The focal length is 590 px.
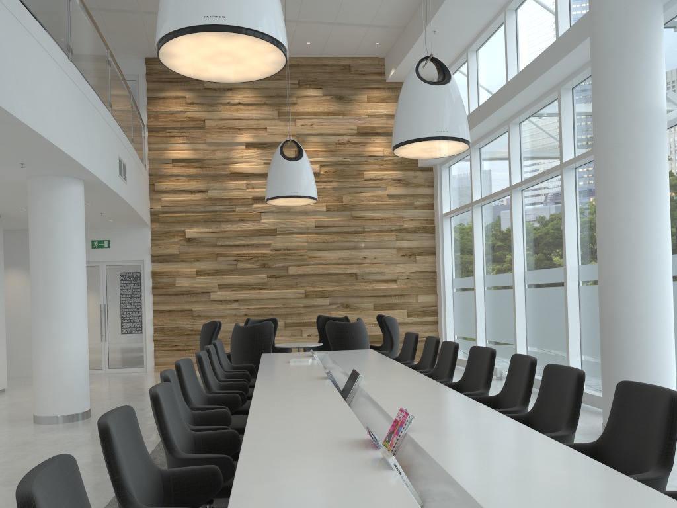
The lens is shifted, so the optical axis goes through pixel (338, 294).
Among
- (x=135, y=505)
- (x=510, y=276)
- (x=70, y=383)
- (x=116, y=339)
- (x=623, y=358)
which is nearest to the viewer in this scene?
(x=135, y=505)

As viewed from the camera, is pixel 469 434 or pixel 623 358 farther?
pixel 623 358

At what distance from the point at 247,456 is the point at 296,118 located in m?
11.0

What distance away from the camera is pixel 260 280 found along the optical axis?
12611 millimetres

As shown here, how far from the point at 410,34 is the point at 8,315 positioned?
9935 mm

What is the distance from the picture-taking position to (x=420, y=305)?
42.2 ft

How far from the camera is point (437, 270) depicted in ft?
42.2

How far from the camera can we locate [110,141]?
27.3 ft

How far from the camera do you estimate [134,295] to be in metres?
12.6

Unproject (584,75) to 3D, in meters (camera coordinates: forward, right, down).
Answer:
(7.51, 3.15, -2.81)

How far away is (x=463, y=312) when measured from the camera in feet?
39.7

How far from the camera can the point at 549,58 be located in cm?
748

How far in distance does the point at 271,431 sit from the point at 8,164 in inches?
213

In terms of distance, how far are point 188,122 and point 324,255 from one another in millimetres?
4053

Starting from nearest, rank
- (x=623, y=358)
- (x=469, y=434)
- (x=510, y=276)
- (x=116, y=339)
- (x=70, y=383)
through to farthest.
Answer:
(x=469, y=434) < (x=623, y=358) < (x=70, y=383) < (x=510, y=276) < (x=116, y=339)

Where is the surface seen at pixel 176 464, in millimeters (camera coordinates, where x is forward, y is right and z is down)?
(3172, -874, 919)

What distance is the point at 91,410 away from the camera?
8.15m

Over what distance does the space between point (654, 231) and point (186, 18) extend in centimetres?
447

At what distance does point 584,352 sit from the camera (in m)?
7.89

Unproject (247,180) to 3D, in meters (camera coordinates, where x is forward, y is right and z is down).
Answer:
(12.64, -1.96, -2.46)

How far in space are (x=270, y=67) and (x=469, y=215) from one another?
321 inches

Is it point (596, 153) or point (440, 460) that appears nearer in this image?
point (440, 460)
